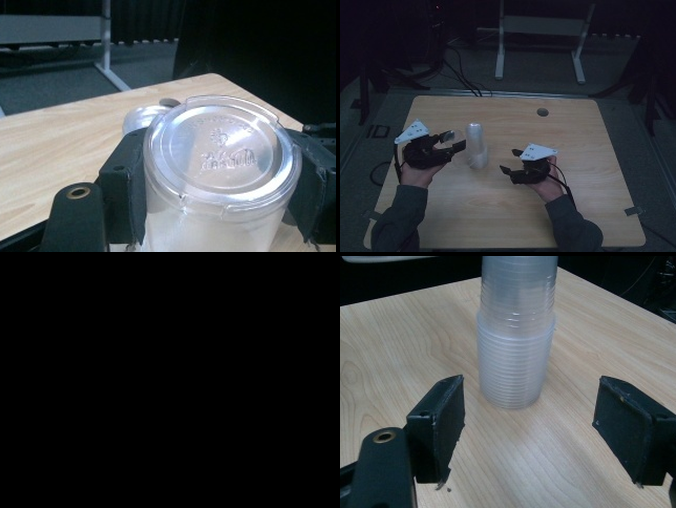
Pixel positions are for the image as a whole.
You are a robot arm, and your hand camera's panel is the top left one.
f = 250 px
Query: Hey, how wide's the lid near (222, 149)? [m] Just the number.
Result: 0.052
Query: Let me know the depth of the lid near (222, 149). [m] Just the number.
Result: 0.091
